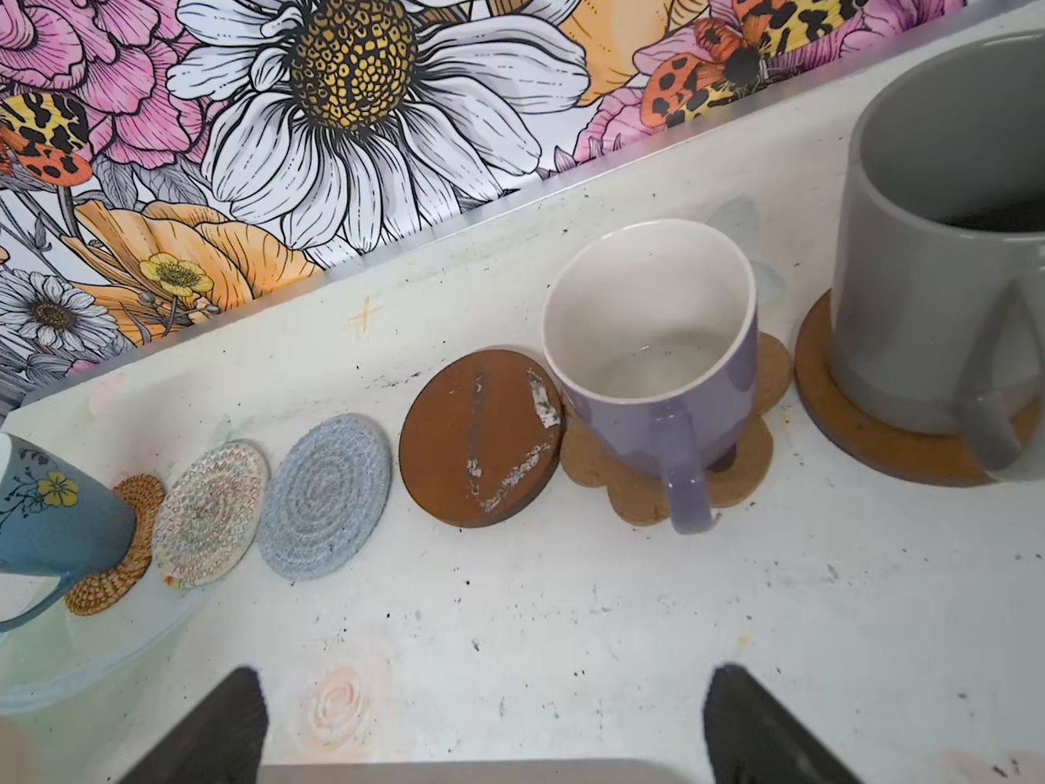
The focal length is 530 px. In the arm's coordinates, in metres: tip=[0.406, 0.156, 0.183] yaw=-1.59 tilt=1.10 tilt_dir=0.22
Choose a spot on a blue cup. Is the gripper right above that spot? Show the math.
Blue cup: at (21, 514)
Going straight down, the gripper lands at: (653, 733)
Error right in the picture ≈ -0.369 m
Error up in the picture ≈ 0.122 m
Picture right, in the arm's axes = (cos(yaw), sin(yaw)) = (cos(-1.59), sin(-1.59)) = (-0.019, -1.000)
Picture up, in the arm's axes = (-sin(yaw), cos(yaw)) = (1.000, -0.019)
Move = error right × picture right + error up × picture up = -0.369 × (-0.019, -1.000) + 0.122 × (1.000, -0.019) = (0.129, 0.367) m
New position = tip + move = (0.406, 0.156) + (0.129, 0.367) = (0.535, 0.523) m
Distance to move = √(0.129² + 0.367²) = 0.389 m
Lined up (within 0.02 m)? 0.389 ≥ 0.02, so no
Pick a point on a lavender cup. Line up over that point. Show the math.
Lavender cup: at (650, 312)
Going straight down, the gripper lands at: (653, 733)
Error right in the picture ≈ 0.037 m
Error up in the picture ≈ 0.171 m
Picture right, in the arm's axes = (cos(yaw), sin(yaw)) = (cos(-1.59), sin(-1.59)) = (-0.019, -1.000)
Picture up, in the arm's axes = (-sin(yaw), cos(yaw)) = (1.000, -0.019)
Move = error right × picture right + error up × picture up = 0.037 × (-0.019, -1.000) + 0.171 × (1.000, -0.019) = (0.170, -0.040) m
New position = tip + move = (0.406, 0.156) + (0.170, -0.040) = (0.576, 0.116) m
Distance to move = √(0.170² + (-0.040)²) = 0.175 m
Lined up to begin with (within 0.02 m)? 0.175 ≥ 0.02, so no
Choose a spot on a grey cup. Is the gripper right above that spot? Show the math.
Grey cup: at (1035, 151)
Going straight down, the gripper lands at: (653, 733)
Error right in the picture ≈ 0.172 m
Error up in the picture ≈ 0.153 m
Picture right, in the arm's axes = (cos(yaw), sin(yaw)) = (cos(-1.59), sin(-1.59)) = (-0.019, -1.000)
Picture up, in the arm's axes = (-sin(yaw), cos(yaw)) = (1.000, -0.019)
Move = error right × picture right + error up × picture up = 0.172 × (-0.019, -1.000) + 0.153 × (1.000, -0.019) = (0.150, -0.175) m
New position = tip + move = (0.406, 0.156) + (0.150, -0.175) = (0.556, -0.019) m
Distance to move = √(0.150² + (-0.175)²) = 0.230 m
Lined up (within 0.02 m)? 0.230 ≥ 0.02, so no
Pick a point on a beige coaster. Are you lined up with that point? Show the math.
Beige coaster: at (639, 500)
Going straight down, the gripper lands at: (653, 733)
Error right in the picture ≈ 0.010 m, after correcting for the viewing angle (in raw pixels, the point is left of the landing spot)
Error up in the picture ≈ 0.095 m
Picture right, in the arm's axes = (cos(yaw), sin(yaw)) = (cos(-1.59), sin(-1.59)) = (-0.019, -1.000)
Picture up, in the arm's axes = (-sin(yaw), cos(yaw)) = (1.000, -0.019)
Move = error right × picture right + error up × picture up = 0.010 × (-0.019, -1.000) + 0.095 × (1.000, -0.019) = (0.095, -0.012) m
New position = tip + move = (0.406, 0.156) + (0.095, -0.012) = (0.501, 0.144) m
Distance to move = √(0.095² + (-0.012)²) = 0.096 m
Lined up (within 0.02 m)? 0.096 ≥ 0.02, so no
